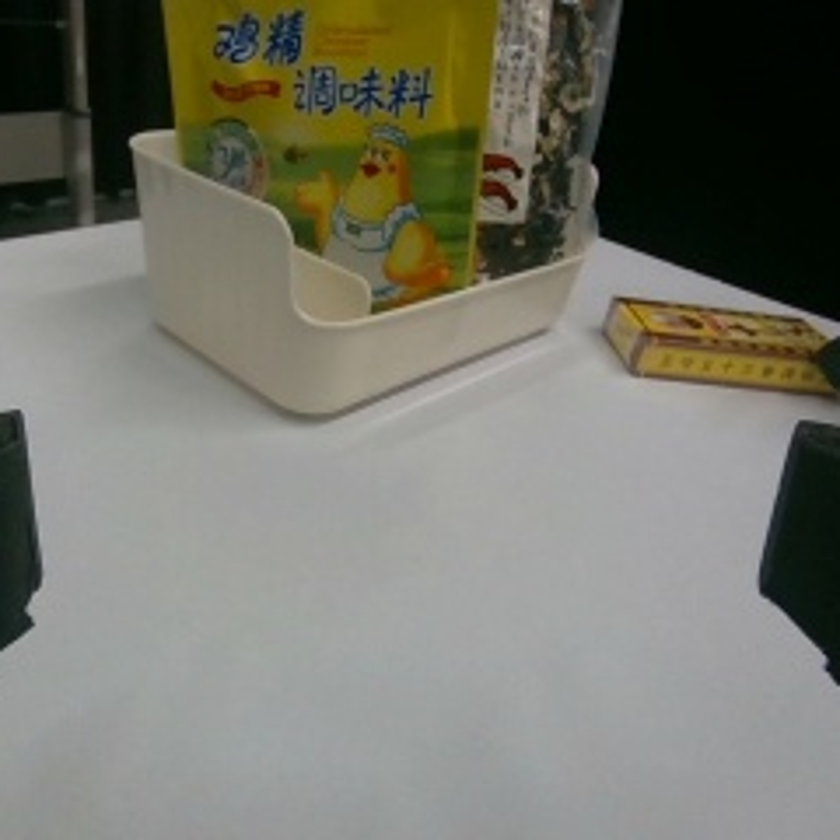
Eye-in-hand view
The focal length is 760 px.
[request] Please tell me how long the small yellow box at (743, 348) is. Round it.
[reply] Around 0.11 metres long.
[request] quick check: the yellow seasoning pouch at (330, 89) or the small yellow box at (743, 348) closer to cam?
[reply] The yellow seasoning pouch is the nearer one.
